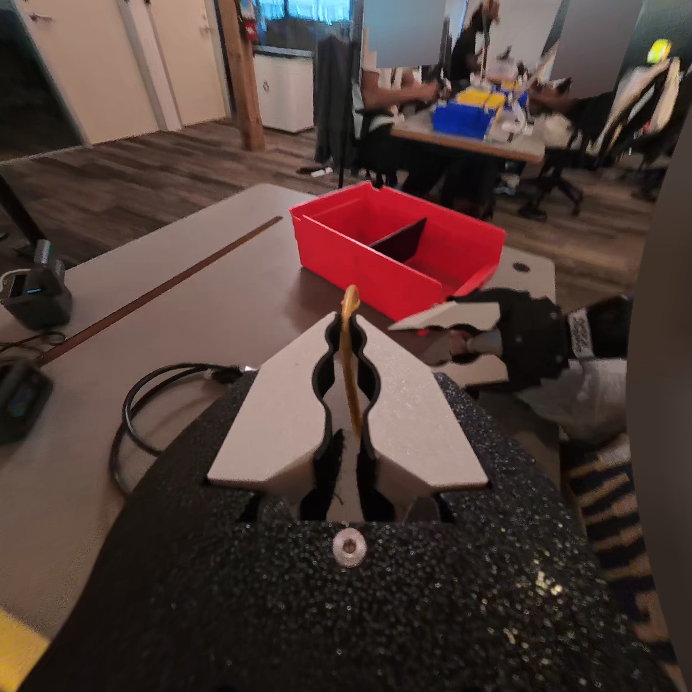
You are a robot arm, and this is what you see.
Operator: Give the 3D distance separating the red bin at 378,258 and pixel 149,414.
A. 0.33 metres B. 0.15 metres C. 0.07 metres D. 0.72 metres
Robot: A
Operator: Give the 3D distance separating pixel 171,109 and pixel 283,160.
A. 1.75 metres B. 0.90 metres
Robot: A
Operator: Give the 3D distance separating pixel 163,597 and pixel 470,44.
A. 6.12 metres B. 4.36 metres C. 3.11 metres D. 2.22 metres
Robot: B
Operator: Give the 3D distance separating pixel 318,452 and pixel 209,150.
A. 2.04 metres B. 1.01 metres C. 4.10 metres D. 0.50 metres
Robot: C
